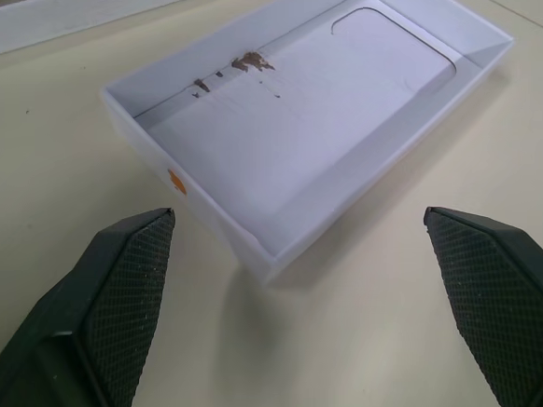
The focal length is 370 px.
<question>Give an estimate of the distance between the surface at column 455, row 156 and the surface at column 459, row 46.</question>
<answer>Looks like 88 mm.</answer>
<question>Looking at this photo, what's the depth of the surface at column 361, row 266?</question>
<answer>151 mm from the camera.</answer>
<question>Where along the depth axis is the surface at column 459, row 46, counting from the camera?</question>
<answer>Its depth is about 231 mm.</answer>
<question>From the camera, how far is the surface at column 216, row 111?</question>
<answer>Somewhere near 184 mm.</answer>
